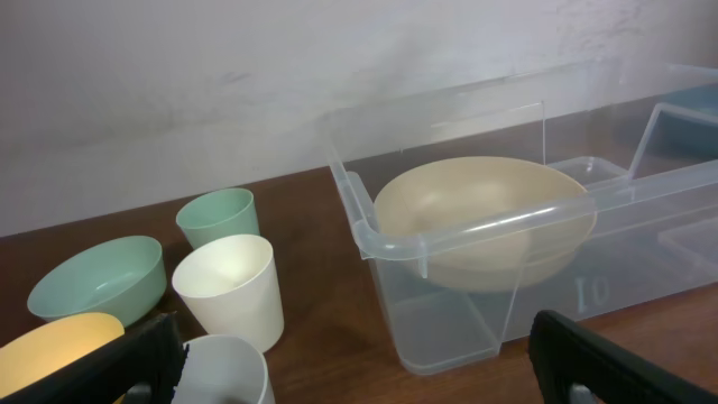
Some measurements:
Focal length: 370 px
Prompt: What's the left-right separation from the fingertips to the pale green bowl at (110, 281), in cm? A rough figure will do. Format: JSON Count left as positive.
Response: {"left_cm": 29}

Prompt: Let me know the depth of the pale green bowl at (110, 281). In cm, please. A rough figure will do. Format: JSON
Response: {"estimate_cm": 42}

